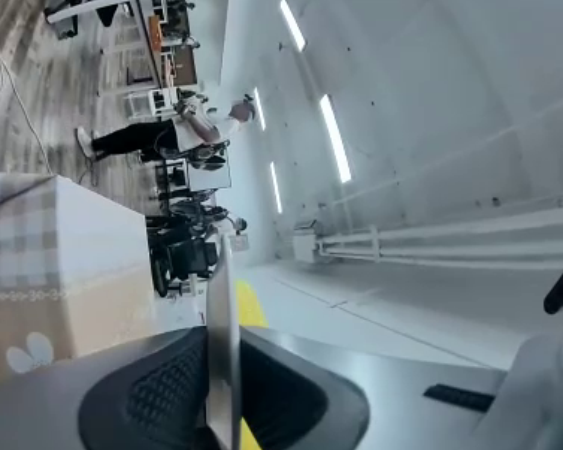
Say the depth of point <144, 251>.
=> The depth of point <144, 251> is 75.6 centimetres.
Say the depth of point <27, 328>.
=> The depth of point <27, 328> is 21.3 centimetres.
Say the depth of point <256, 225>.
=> The depth of point <256, 225> is 540.4 centimetres.
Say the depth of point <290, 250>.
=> The depth of point <290, 250> is 551.4 centimetres.
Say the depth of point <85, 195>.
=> The depth of point <85, 195> is 35.6 centimetres.
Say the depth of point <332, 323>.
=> The depth of point <332, 323> is 183.4 centimetres.
